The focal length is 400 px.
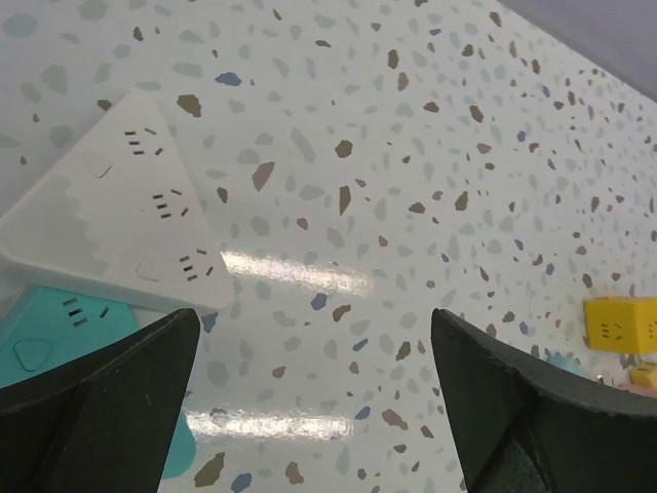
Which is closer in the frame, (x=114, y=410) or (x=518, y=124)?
(x=114, y=410)

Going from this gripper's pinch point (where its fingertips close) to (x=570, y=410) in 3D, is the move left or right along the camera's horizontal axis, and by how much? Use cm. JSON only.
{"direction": "right", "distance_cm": 4.6}

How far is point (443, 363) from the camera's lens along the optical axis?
0.13 metres

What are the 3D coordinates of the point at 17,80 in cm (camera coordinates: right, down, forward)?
(-20.2, -10.8, 25.2)

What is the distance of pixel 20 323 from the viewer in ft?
0.65

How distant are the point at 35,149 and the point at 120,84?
0.07 metres

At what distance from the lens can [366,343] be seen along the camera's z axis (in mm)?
346

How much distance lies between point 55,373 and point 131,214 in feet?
0.55

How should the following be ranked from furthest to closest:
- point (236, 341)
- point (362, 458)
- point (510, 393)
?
point (362, 458)
point (236, 341)
point (510, 393)

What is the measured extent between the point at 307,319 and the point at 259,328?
4.0 cm

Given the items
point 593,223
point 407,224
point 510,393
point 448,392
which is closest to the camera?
point 510,393

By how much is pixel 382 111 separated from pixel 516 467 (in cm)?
34.2

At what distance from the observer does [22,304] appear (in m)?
0.21

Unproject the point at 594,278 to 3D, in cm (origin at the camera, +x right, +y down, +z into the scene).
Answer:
(32.6, 3.6, 49.7)

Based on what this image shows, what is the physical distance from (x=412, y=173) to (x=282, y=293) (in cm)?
17.1

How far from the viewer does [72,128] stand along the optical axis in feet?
0.86

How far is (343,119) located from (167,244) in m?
0.19

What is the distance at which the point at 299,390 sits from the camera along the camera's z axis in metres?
0.32

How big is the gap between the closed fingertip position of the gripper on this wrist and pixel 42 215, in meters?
0.16

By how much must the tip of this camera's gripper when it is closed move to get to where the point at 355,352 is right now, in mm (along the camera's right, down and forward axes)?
(26, 63, 192)

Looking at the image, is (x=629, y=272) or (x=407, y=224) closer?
(x=407, y=224)

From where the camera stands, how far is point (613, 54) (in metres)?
0.56

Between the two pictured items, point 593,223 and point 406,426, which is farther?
point 593,223

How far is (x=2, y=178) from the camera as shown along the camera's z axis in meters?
0.24

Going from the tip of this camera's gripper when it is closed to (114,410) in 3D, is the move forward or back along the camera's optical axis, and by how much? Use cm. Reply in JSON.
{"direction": "back", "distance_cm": 5.9}

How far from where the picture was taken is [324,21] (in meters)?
0.36

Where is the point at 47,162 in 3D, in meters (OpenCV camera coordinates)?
(-0.185, -0.056, 0.255)
